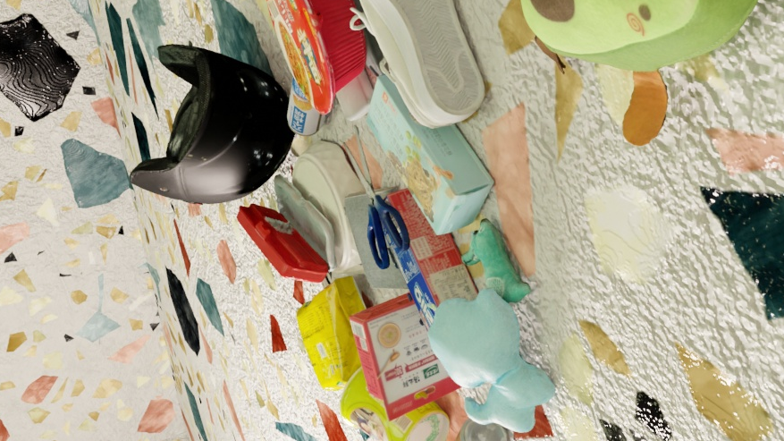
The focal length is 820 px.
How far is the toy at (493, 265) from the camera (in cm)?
84.2
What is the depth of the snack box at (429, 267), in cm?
93.3
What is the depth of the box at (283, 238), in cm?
118.9
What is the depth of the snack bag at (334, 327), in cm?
126.2
